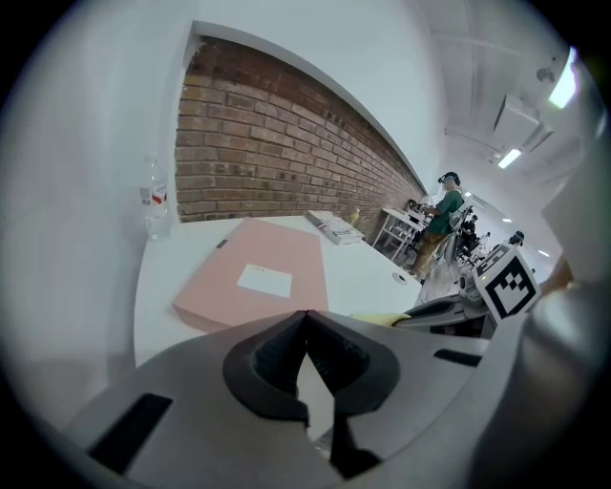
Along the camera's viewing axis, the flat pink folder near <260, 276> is 247 millimeters out.
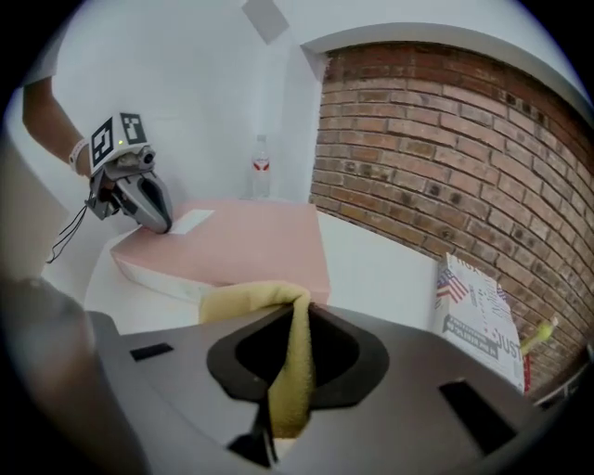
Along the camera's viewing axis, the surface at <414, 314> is 147 millimeters out.
